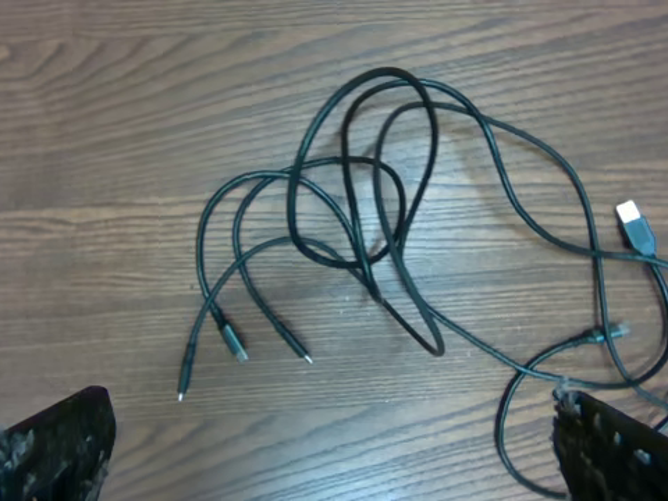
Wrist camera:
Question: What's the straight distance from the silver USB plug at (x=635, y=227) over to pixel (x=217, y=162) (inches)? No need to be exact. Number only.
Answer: 12

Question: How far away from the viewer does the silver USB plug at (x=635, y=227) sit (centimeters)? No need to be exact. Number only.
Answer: 33

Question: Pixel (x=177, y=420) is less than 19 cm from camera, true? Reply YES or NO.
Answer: NO

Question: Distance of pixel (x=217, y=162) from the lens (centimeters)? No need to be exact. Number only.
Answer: 33

